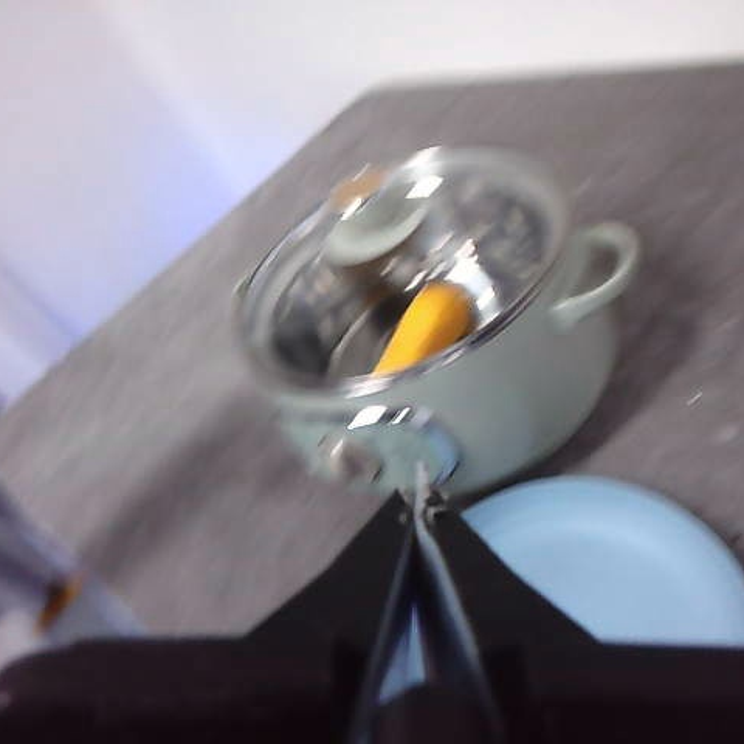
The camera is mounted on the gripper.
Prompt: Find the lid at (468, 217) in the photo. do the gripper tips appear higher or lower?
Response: Lower

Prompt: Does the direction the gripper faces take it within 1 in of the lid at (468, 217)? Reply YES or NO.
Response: NO

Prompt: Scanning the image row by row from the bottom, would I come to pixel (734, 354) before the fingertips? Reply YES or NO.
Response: NO

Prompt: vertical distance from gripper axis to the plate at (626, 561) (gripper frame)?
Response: Down by 6.9 in

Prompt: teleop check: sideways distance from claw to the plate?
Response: Right by 4.8 in

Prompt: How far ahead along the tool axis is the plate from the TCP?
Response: Approximately 8.7 in

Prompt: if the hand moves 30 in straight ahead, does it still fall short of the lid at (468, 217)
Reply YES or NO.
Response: NO

